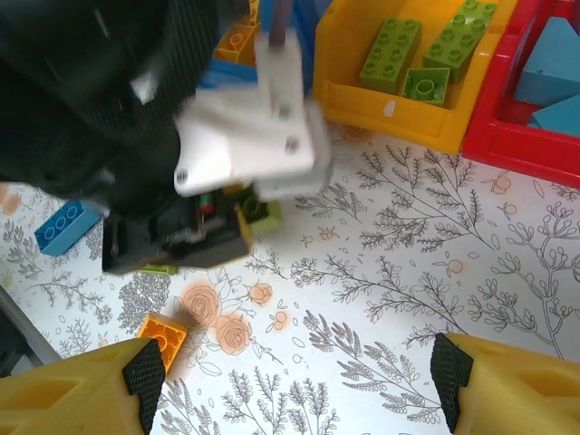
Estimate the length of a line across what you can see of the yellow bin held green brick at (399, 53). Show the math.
True size ≈ 12.1 cm
Edges: (317, 30), (483, 77)
Apparent size = sqrt((483 - 317)^2 + (77 - 30)^2) = 173 px
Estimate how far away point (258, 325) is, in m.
0.274
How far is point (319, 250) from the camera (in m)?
0.278
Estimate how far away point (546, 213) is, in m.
0.233
